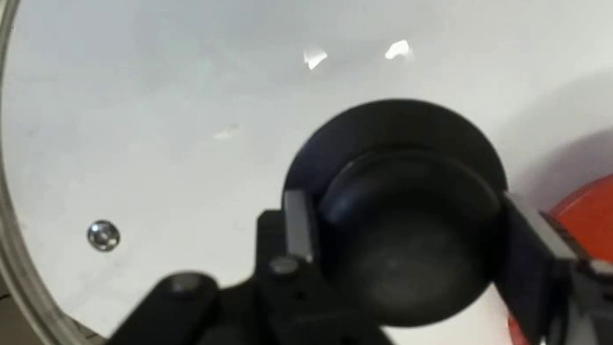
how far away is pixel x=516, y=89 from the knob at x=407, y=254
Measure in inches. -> About 10.5in.
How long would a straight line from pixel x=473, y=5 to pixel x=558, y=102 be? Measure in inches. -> About 3.2in.
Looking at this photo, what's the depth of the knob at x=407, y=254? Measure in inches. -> About 6.1in.
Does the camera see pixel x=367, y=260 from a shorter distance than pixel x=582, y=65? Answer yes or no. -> Yes.
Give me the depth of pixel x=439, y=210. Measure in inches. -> About 6.1in.
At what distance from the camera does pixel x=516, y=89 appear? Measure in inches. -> About 15.5in.
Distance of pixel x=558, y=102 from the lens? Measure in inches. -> About 15.6in.
